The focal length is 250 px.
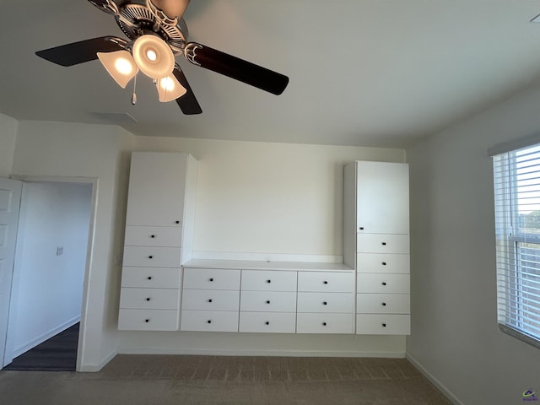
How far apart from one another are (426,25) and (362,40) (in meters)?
0.29

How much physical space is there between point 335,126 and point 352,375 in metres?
2.53

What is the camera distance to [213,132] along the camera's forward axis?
9.07 ft

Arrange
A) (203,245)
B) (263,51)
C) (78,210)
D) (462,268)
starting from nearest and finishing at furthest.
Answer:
(263,51) < (462,268) < (203,245) < (78,210)

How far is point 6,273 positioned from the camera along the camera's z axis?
242 cm

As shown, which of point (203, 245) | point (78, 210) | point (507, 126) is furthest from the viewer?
point (78, 210)

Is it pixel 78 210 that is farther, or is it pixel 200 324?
pixel 78 210

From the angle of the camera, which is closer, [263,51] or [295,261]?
[263,51]

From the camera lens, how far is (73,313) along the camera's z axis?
3525 mm

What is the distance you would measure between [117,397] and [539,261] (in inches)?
133

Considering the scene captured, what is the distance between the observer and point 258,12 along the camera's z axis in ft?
3.70

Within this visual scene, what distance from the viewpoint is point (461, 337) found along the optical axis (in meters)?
2.15

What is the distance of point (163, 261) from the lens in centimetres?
250

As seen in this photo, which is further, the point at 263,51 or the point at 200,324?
the point at 200,324

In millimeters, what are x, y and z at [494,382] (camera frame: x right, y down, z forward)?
(1643, 1316, 1802)

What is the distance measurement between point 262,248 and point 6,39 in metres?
2.54

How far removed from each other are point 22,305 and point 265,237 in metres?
2.73

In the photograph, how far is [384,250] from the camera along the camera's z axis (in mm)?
2611

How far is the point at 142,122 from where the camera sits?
254 centimetres

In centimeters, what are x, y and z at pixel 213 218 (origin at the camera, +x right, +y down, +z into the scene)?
(-68, 19, 296)

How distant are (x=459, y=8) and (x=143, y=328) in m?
3.23

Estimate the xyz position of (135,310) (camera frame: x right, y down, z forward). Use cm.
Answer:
(-133, 108, 245)

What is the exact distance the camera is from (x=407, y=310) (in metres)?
2.57
